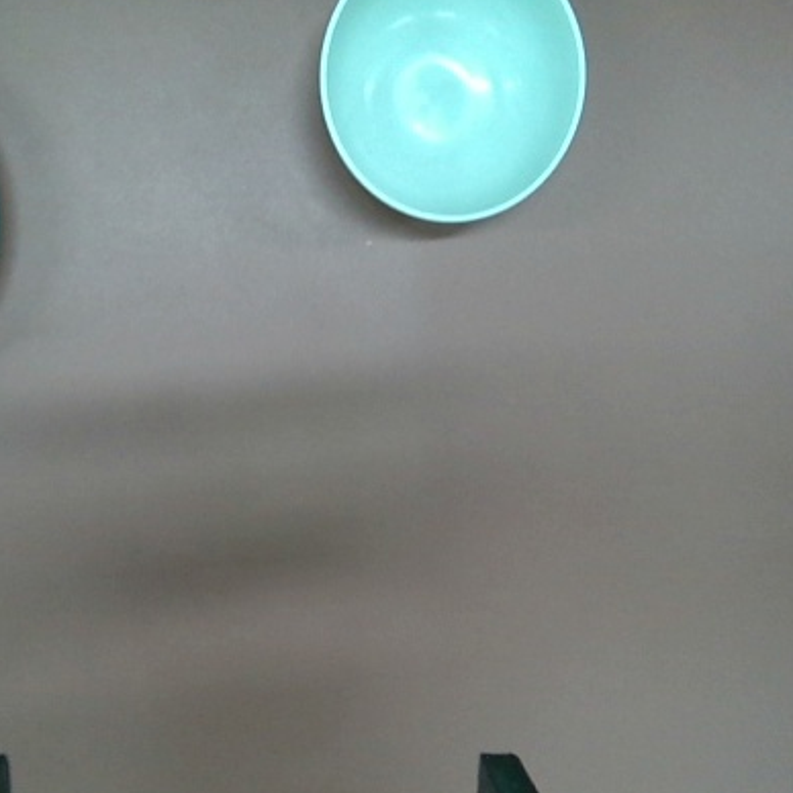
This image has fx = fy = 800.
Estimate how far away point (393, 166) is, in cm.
43.1
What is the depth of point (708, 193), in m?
0.47
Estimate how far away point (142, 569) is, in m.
0.49
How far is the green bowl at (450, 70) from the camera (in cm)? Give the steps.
Physical size ~ 13.4 cm
Edges: (321, 98), (583, 98)
Apparent size = 583 - 321 = 262 px
Distance from the camera = focal length * physical size / apparent size = 800 * 13.4 / 262 = 40.9 cm
